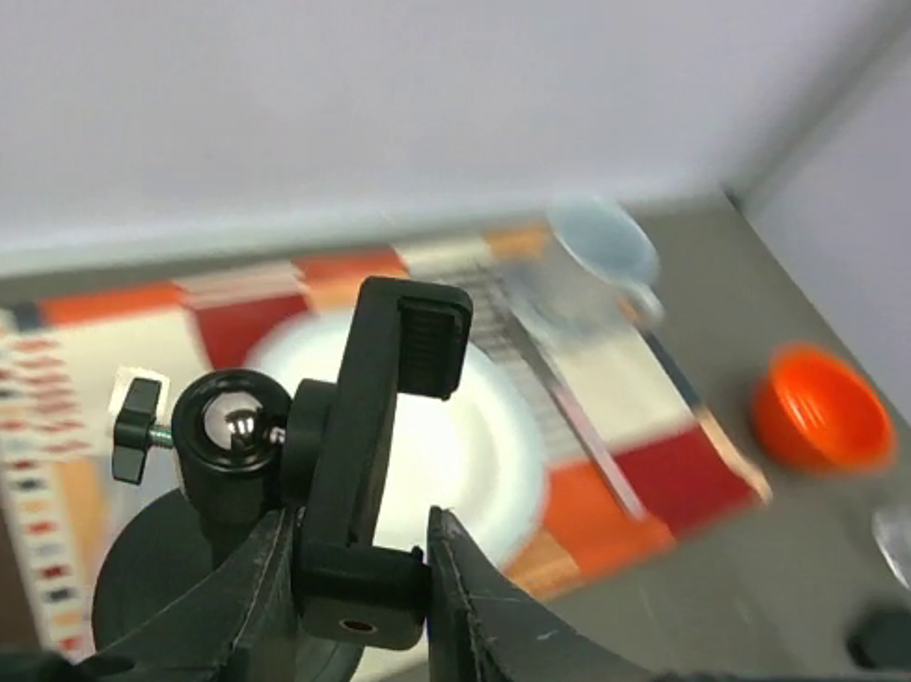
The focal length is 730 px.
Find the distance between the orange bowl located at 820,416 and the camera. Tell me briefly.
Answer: The depth is 24.8 in.
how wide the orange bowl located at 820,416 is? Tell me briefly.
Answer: The orange bowl located at 820,416: about 4.3 in.
